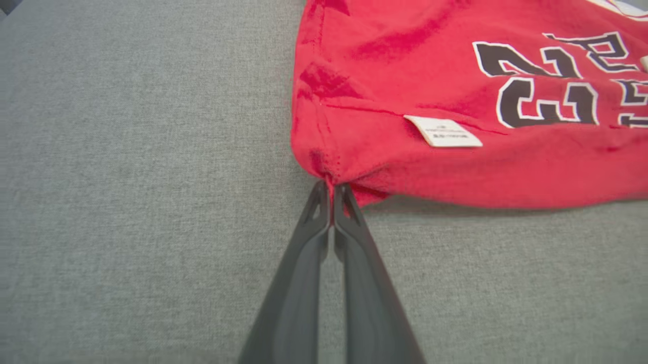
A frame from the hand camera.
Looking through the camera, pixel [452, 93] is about 6.7 inches away.
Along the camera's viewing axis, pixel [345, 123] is 5.4 inches out.
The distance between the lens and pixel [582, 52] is 7.9 inches.
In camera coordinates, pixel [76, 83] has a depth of 6.6 inches.
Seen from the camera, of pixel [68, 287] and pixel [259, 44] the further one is pixel [259, 44].
